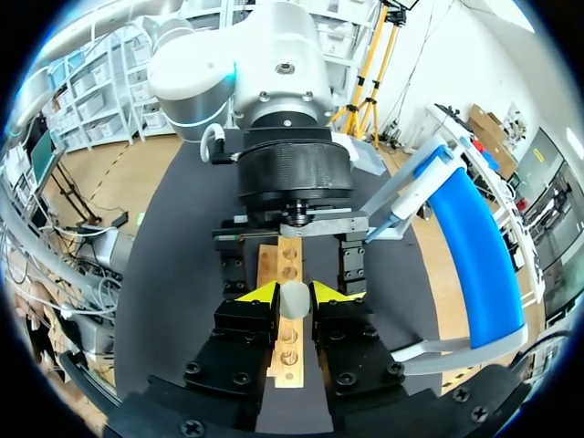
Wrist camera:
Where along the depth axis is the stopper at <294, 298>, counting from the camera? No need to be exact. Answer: approximately 5 inches
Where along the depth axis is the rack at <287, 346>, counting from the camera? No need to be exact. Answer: approximately 8 inches
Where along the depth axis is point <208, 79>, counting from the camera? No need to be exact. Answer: approximately 6 inches
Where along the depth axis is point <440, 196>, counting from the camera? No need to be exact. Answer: approximately 8 inches
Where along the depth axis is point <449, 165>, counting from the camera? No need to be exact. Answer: approximately 7 inches
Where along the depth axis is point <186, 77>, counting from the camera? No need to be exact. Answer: approximately 5 inches
